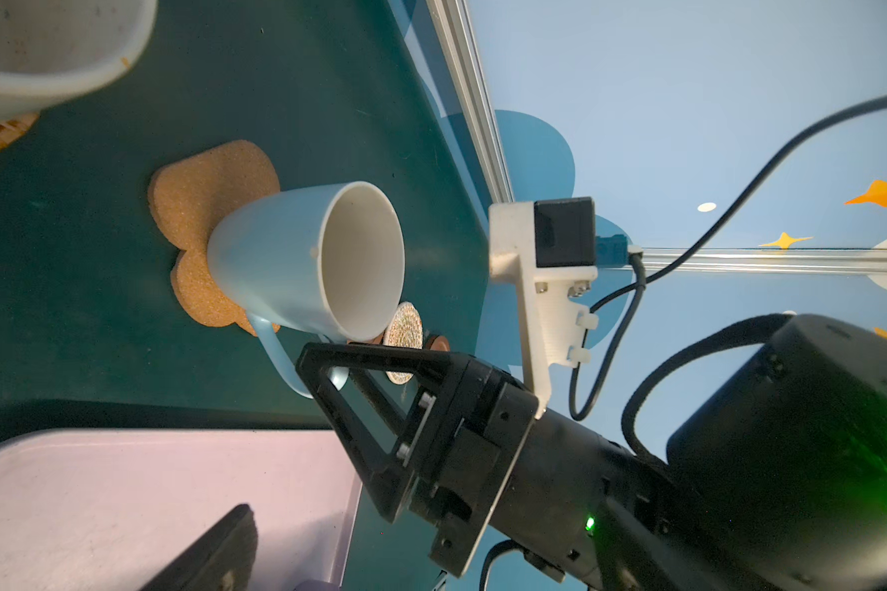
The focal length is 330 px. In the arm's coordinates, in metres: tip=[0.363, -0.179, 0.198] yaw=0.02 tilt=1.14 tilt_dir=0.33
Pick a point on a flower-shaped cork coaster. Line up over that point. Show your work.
Flower-shaped cork coaster: at (206, 186)
Where the gripper would land: (97, 400)
Gap right in the picture ≈ 0.061 m
Gap up in the picture ≈ 0.105 m
Picture right, in the arm's axes = (cos(yaw), sin(yaw)) = (cos(0.02), sin(0.02)) = (1.000, 0.020)
Picture up, in the arm's axes = (-sin(yaw), cos(yaw)) = (-0.020, 1.000)
Move = gap right * picture right + gap up * picture up = 0.061 * (1.000, 0.020) + 0.105 * (-0.020, 1.000) = (0.059, 0.106) m
Goal = tip + move = (0.363, -0.179) + (0.059, 0.106) = (0.422, -0.073) m
Length of the move = sqrt(0.059^2 + 0.106^2) = 0.121 m
Already lined up (within 0.02 m)? 0.121 >= 0.02, so no
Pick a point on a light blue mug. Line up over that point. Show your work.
Light blue mug: at (306, 252)
Where the gripper would land: (97, 400)
Gap right in the picture ≈ 0.044 m
Gap up in the picture ≈ 0.068 m
Picture right, in the arm's axes = (cos(yaw), sin(yaw)) = (cos(0.02), sin(0.02)) = (1.000, 0.020)
Picture up, in the arm's axes = (-sin(yaw), cos(yaw)) = (-0.020, 1.000)
Move = gap right * picture right + gap up * picture up = 0.044 * (1.000, 0.020) + 0.068 * (-0.020, 1.000) = (0.043, 0.069) m
Goal = tip + move = (0.363, -0.179) + (0.043, 0.069) = (0.406, -0.110) m
Length of the move = sqrt(0.043^2 + 0.069^2) = 0.081 m
Already lined up (within 0.02 m)? 0.081 >= 0.02, so no
